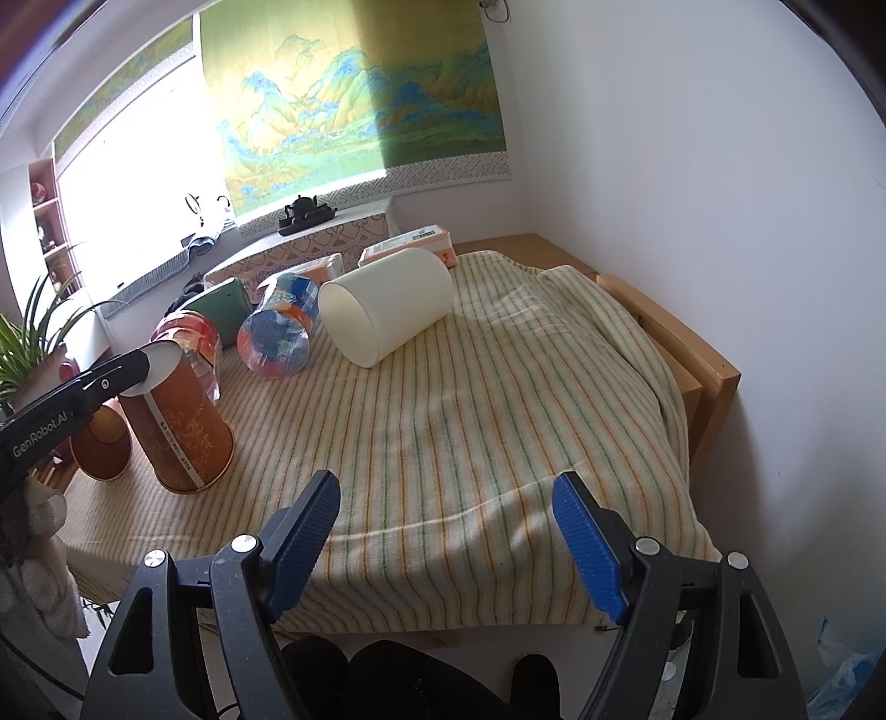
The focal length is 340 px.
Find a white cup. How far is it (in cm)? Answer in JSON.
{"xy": [386, 301], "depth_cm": 23.4}
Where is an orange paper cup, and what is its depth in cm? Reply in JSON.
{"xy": [180, 428], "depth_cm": 16.6}
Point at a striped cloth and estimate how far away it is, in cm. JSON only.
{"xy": [447, 443], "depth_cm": 18.6}
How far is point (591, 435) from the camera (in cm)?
16.3
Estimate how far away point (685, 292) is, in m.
0.68
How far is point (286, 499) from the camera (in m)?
0.17
